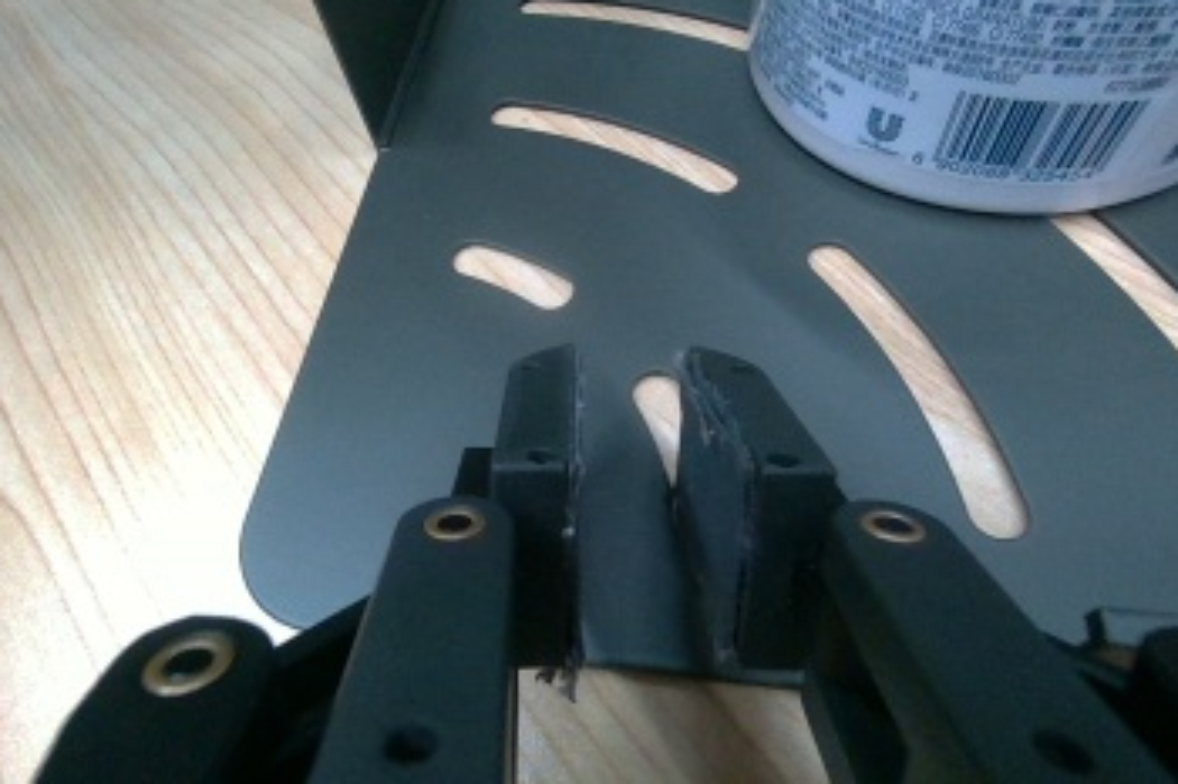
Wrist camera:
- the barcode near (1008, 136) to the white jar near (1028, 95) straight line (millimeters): 7
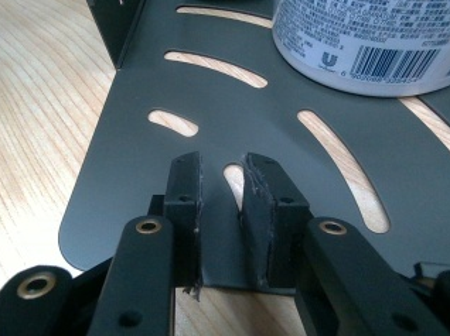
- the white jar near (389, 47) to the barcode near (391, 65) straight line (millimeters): 8
